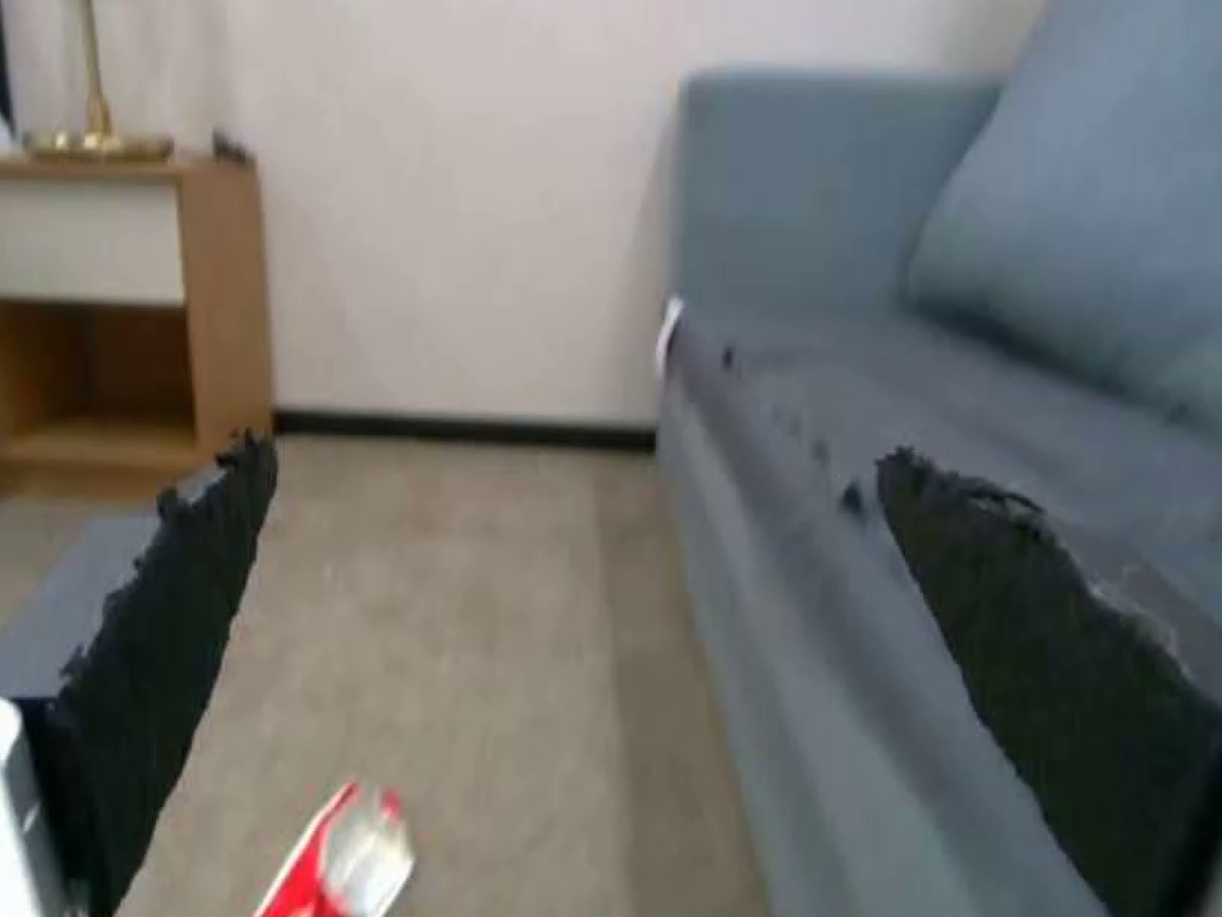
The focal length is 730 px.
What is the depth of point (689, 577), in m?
0.943
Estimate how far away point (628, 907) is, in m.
0.648
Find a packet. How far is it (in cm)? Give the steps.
Pixel: (339, 862)
Opposite edges: (293, 850), (389, 909)
Size in the image = √((389 − 293)² + (909 − 850)²) = 113 px
Actual size ≈ 10.0 cm
Depth = focal length × actual size / size in the image = 730 × 10.0 / 113 = 64.6 cm
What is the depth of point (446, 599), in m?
1.049
